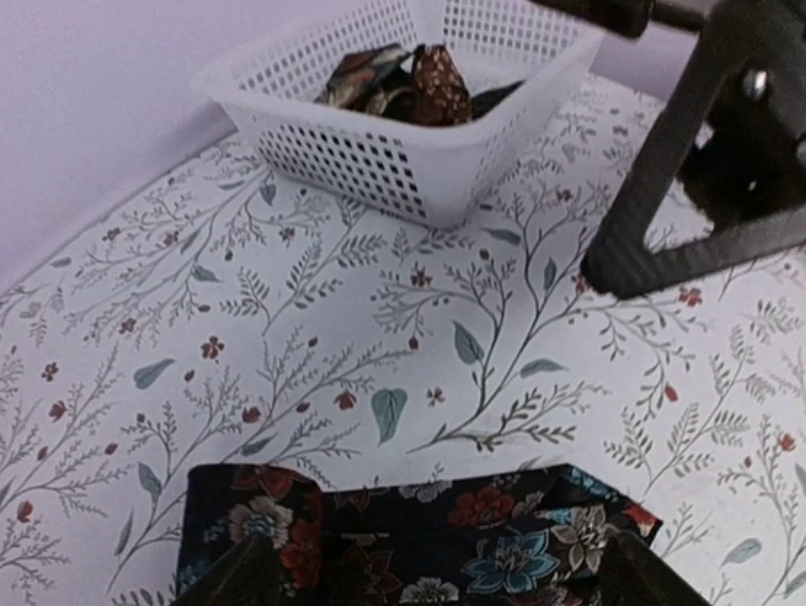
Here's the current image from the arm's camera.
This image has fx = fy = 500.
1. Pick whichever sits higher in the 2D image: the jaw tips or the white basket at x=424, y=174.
the white basket at x=424, y=174
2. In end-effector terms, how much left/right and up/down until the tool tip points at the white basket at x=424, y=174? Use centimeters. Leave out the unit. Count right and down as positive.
(-1, -4)
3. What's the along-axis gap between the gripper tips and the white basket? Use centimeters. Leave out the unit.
23
